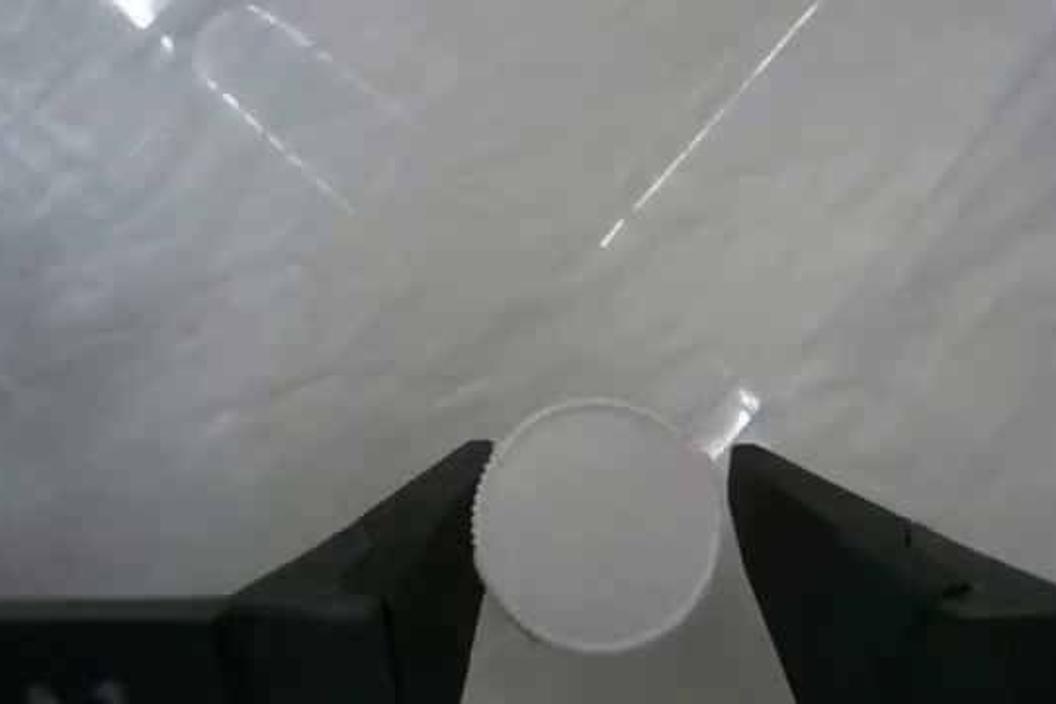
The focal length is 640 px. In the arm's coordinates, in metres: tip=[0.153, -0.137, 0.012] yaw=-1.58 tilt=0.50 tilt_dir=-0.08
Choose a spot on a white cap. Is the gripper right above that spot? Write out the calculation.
White cap: at (597, 523)
Spot straight below the gripper: (615, 468)
Error right in the image ~ -0.006 m
Error up in the image ~ -0.005 m
Image right, in the arm's axes = (cos(yaw), sin(yaw)) = (cos(-1.58), sin(-1.58)) = (-0.009, -1.000)
Image up, in the arm's axes = (-sin(yaw), cos(yaw)) = (1.000, -0.009)
Move = error right * image right + error up * image up = -0.006 * (-0.009, -1.000) + (-0.005) * (1.000, -0.009) = (-0.005, 0.006) m
Goal = tip + move = (0.153, -0.137) + (-0.005, 0.006) = (0.148, -0.131) m
Distance to move = sqrt((-0.005)**2 + 0.006**2) = 0.008 m
Lined up (within 0.02 m)? 0.008 < 0.02, so yes
